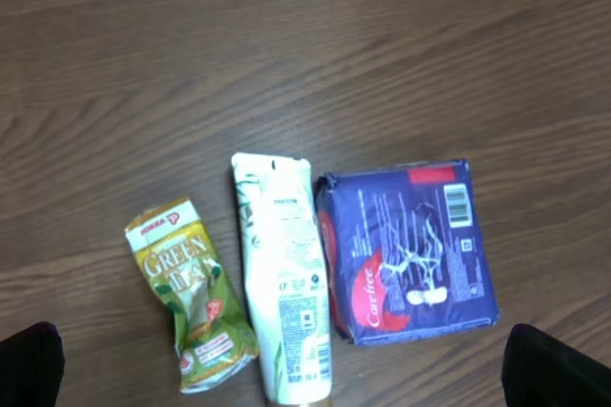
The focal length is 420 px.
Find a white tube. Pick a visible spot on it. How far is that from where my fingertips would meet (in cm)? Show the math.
Where the fingertips would meet: at (272, 347), depth ≈ 9.5 cm
White tube: at (272, 178), depth ≈ 33.2 cm
Forward = object depth − fingertip depth = 33.2 − 9.5 = 23.7 cm
Right of the fingertips ≈ -0.2 cm
Down from the fingertips ≈ -4.8 cm
Distance = √(forward² + right² + down²) = √(23.7² + (-0.2)² + (-4.8)²) = 24.2 cm
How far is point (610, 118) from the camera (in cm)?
41.4
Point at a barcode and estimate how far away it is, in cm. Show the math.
Location: (455, 191)
Opposite edges: (455, 183), (461, 226)
Span in pixels = √((461 − 455)² + (226 − 183)²) = 43 px
True span ≈ 3.3 cm
Distance from the camera = focal length × true span / span in pixels = 420 × 3.3 / 43 = 32.2 cm
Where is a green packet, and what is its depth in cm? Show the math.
Location: (177, 260)
Opposite edges: (161, 207), (224, 380)
Span in pixels = √((224 − 161)² + (380 − 207)²) = 184 px
True span ≈ 12.9 cm
Distance from the camera = focal length × true span / span in pixels = 420 × 12.9 / 184 = 29.4 cm
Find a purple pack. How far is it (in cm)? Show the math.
Location: (412, 293)
Opposite edges: (393, 168), (419, 338)
Span in pixels = √((419 − 393)² + (338 − 168)²) = 172 px
True span ≈ 12.6 cm
Distance from the camera = focal length × true span / span in pixels = 420 × 12.6 / 172 = 30.8 cm
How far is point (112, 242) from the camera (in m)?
0.341
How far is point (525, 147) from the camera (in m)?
0.398
